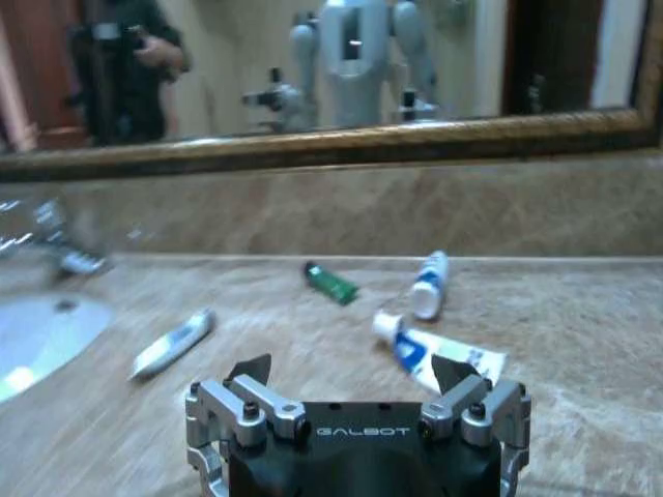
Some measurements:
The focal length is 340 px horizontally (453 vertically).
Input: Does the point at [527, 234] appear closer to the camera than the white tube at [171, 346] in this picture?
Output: No.
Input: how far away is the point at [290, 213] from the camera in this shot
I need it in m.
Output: 0.644
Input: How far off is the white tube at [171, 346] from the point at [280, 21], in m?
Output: 2.583
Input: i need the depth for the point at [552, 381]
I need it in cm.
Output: 34.2
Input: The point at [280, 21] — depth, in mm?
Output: 2555
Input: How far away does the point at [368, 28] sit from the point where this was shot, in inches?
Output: 50.5
